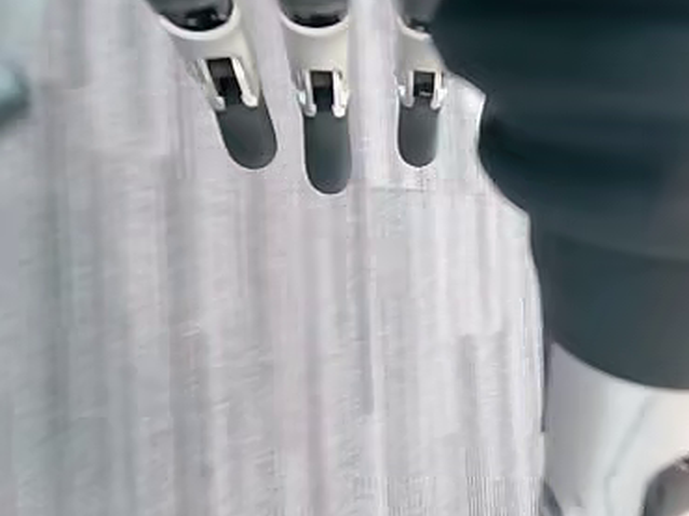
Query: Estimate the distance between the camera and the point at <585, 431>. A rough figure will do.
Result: 8 cm
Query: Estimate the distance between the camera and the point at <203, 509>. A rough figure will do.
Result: 61 cm
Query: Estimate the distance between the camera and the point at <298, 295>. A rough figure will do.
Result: 68 cm
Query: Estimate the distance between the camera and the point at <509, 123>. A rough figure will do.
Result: 6 cm
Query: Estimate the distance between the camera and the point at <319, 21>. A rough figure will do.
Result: 15 cm
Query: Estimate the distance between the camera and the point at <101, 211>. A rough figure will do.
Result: 58 cm
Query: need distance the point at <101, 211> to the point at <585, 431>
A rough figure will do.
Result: 57 cm
